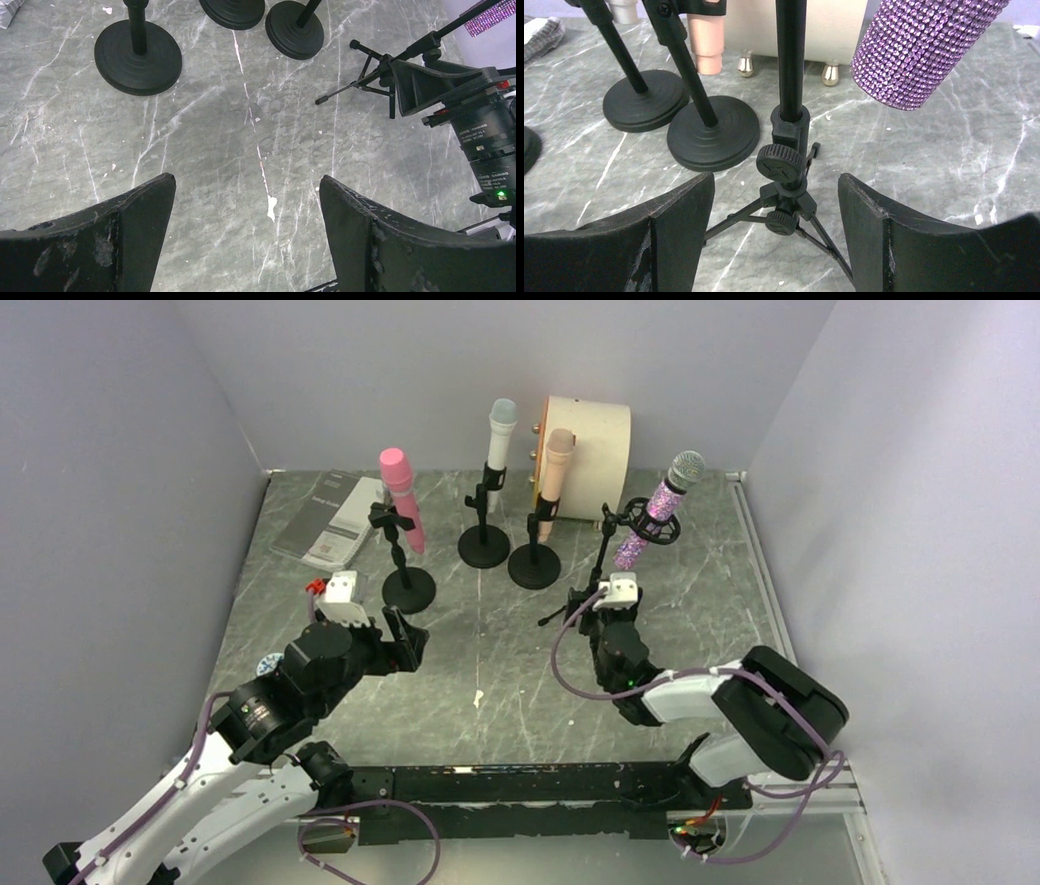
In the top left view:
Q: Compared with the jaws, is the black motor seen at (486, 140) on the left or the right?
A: right
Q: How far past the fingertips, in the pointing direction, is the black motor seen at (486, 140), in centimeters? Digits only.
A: 11.1
